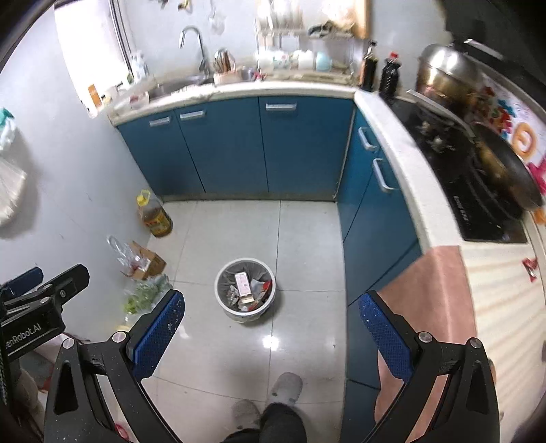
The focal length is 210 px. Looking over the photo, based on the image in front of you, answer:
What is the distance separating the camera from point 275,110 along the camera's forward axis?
79.7 cm

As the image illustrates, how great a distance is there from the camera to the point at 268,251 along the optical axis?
118.6 centimetres

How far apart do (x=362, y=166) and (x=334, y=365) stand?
895 millimetres

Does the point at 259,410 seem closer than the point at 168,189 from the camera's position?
Yes

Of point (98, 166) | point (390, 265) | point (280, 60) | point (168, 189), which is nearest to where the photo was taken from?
point (390, 265)

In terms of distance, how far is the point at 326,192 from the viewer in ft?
4.088

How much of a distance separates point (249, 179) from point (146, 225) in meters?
0.721

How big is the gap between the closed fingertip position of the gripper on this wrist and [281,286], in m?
0.977

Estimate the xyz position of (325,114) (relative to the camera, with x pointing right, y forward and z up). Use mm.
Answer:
(231, 798, 504)

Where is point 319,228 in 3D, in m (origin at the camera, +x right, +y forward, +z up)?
(0.283, 1.244, 0.011)

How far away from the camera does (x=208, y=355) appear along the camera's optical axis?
0.885 meters

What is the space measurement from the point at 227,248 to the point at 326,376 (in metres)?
0.881

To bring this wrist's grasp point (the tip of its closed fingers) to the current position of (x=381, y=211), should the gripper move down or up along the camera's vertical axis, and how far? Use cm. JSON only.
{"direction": "up", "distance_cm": 9.4}

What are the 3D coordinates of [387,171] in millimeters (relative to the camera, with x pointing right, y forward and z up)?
(315, 499, 160)

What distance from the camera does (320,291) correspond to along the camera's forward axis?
40.87 inches

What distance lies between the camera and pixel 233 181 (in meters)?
1.220

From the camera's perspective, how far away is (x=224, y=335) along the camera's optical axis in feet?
3.095

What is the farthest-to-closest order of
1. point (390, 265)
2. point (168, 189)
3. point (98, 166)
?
point (168, 189) → point (98, 166) → point (390, 265)

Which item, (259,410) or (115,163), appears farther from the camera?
(115,163)

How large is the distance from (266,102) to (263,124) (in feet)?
0.367

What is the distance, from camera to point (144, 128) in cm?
87.1

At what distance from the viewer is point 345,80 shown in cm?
70.5

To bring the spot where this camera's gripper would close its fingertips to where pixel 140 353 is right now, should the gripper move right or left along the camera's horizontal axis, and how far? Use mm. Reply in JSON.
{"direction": "left", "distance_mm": 54}

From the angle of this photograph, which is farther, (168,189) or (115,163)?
(168,189)

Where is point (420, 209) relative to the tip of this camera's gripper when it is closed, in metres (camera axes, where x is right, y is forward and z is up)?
(0.300, 0.219, 0.080)

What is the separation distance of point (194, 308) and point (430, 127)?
1305 millimetres

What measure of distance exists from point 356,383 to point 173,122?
4.568 ft
